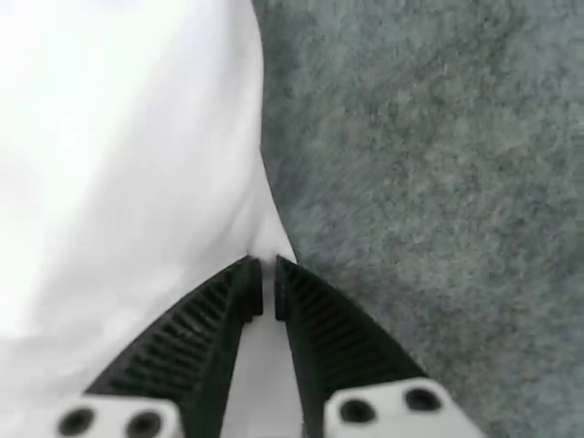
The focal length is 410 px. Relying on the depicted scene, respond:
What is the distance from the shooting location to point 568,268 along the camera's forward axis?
133 mm

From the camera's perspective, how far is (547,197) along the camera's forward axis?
128mm

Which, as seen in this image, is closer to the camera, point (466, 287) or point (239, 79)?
point (239, 79)

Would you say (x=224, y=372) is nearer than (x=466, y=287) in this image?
Yes

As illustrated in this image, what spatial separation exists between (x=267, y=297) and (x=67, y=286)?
5.7 centimetres

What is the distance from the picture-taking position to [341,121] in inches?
4.71

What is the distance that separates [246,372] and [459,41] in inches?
4.51

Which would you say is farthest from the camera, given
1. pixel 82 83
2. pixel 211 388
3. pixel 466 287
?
pixel 466 287

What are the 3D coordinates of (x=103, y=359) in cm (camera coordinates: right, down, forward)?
(-5.5, 4.4, 12.5)

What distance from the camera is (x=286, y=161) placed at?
12.1cm

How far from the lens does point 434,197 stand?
0.126 m

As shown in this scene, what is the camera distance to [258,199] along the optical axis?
0.121 metres

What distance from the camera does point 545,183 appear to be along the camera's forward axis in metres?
0.127

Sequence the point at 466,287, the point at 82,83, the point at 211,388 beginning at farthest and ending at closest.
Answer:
the point at 466,287
the point at 82,83
the point at 211,388

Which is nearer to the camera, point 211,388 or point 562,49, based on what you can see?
point 211,388

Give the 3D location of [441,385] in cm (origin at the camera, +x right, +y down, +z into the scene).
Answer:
(5.1, 5.7, 13.9)

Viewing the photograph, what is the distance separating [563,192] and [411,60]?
0.063 metres

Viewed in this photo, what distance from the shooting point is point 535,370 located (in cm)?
14.0

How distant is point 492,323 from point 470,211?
0.039m

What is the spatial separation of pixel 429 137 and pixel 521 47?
36 millimetres

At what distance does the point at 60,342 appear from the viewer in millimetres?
122

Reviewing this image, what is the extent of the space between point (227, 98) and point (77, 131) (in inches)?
1.63

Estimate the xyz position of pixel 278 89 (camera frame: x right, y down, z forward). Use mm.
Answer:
(-2, -35, 116)
